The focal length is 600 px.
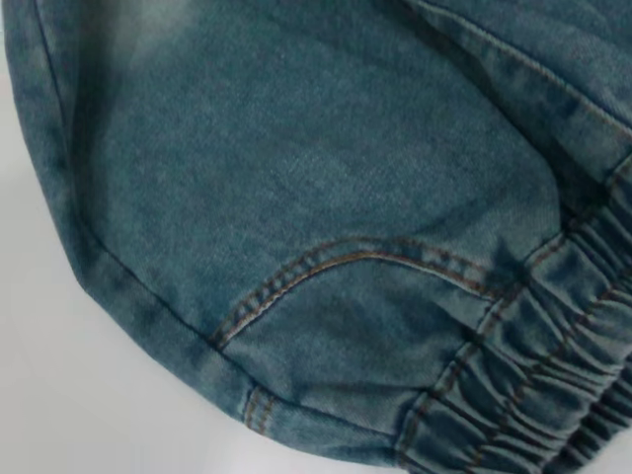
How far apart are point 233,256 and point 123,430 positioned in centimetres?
11.8

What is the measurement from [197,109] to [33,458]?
0.216 meters

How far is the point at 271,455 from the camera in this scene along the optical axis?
34.0 cm

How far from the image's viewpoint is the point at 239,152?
338 mm

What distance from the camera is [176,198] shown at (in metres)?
0.340

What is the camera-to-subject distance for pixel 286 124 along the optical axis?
1.106ft

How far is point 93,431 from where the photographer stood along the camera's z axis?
0.343 meters

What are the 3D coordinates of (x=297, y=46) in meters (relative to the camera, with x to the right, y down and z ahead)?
(-0.014, -0.109, 0.341)

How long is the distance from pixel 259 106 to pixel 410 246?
0.381ft

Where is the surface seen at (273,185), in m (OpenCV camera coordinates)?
(-0.028, -0.030, 0.332)

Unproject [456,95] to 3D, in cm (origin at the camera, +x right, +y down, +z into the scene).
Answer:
(7.4, -8.0, 33.4)

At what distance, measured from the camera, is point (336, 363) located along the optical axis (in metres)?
0.327

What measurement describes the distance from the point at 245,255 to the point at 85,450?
0.143 meters

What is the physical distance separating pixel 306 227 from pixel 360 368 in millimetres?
83

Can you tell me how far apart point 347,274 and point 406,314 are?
40 mm

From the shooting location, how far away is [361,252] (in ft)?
1.091

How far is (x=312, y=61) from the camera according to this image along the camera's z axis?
34.0cm

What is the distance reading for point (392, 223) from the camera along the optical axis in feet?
1.076
